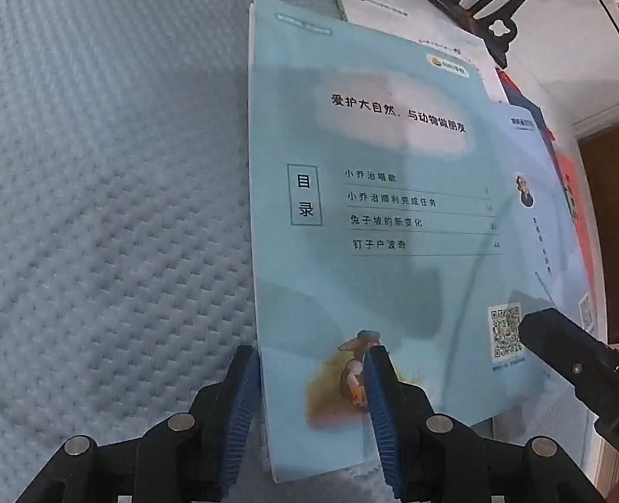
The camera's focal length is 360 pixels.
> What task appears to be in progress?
The gripper seems to be reaching for or handling the light blue booklet.
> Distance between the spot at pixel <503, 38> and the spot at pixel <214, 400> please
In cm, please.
45.5
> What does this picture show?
A black gripper is positioned over a light blue booklet with Chinese text that lies on a pale blue textured surface.
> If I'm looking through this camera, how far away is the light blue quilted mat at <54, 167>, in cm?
10.0
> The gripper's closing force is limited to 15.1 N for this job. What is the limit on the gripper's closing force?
The closing force is limited to 15.1 N.
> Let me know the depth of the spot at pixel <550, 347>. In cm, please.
13.8
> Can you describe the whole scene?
A light blue booklet printed with a Chinese contents list, a QR code and a small illustration lies on a textured pale blue covering, with other printed papers or booklets partly beneath it. Black gripper fingers reach in from the bottom of the view, and another dark part sticks in from the right. Part of a black ornamental object is visible at the top right.
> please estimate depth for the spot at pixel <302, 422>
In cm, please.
12.1
